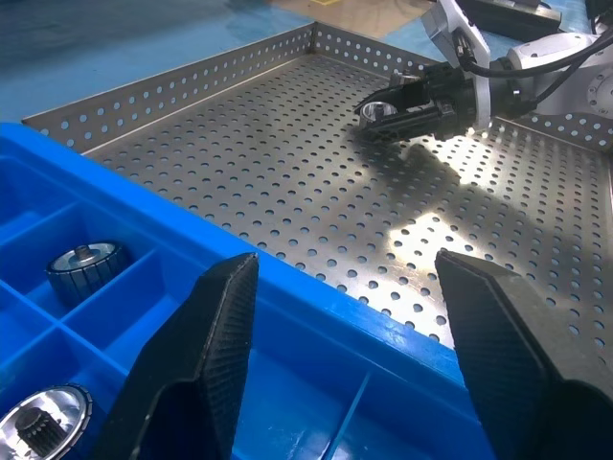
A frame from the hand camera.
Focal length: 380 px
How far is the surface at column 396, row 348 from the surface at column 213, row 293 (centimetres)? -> 8.3cm
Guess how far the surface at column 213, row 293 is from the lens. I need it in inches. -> 3.1in
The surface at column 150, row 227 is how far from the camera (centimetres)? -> 17.5cm
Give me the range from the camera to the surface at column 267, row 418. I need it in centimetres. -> 16.4cm
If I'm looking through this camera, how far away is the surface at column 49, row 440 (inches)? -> 4.9in
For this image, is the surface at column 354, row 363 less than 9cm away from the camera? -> no
